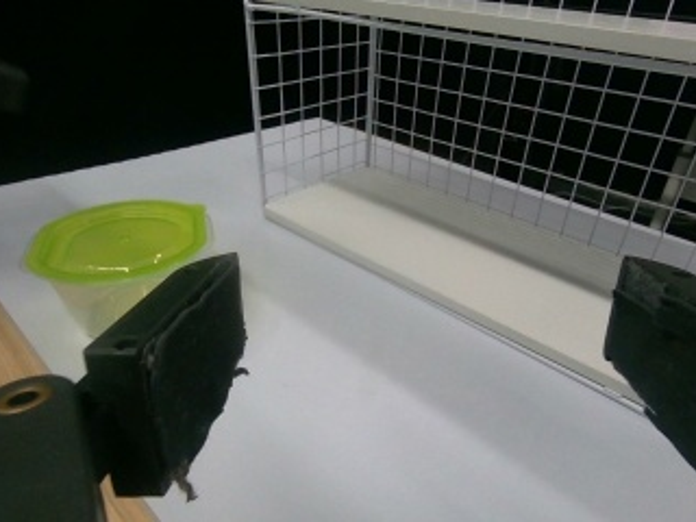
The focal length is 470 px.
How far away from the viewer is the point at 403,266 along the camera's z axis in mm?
382

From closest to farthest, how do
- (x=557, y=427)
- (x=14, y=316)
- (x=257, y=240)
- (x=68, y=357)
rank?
(x=557, y=427) < (x=68, y=357) < (x=14, y=316) < (x=257, y=240)

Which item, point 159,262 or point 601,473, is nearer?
point 601,473

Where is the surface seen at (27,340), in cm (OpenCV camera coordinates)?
(-21.1, 5.3, 32.3)

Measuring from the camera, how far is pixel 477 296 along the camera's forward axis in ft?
1.143

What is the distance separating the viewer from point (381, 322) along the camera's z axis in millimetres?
341

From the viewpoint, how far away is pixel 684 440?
7.1 cm

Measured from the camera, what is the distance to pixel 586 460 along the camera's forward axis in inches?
9.70

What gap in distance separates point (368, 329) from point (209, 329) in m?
0.260

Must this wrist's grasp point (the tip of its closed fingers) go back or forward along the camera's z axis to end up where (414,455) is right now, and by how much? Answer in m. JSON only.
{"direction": "forward", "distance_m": 0.138}

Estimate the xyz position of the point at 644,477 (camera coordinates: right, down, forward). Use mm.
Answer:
(157, 114, 237)

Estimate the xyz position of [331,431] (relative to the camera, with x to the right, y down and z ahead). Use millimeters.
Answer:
(-9, 95, 262)

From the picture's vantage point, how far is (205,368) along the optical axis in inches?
3.13

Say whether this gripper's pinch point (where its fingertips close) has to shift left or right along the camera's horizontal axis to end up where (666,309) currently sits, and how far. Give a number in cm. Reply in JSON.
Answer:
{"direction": "right", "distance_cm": 3.7}

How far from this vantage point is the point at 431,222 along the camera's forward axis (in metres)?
0.442

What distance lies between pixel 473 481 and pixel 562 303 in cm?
16.4

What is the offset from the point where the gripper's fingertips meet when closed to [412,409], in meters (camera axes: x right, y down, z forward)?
(0.022, 0.079, 0.163)

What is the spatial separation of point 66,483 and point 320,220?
40.2 cm

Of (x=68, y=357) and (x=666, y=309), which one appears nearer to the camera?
(x=666, y=309)

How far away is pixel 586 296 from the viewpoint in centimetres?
34.9

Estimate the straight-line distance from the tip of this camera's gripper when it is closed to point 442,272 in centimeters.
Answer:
26.9

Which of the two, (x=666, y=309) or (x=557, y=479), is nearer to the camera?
(x=666, y=309)

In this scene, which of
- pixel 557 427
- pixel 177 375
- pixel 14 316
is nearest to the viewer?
pixel 177 375

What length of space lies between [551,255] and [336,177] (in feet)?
0.879

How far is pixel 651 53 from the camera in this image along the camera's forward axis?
202 mm

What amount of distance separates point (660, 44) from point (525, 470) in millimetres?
215

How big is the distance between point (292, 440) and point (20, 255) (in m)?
0.303
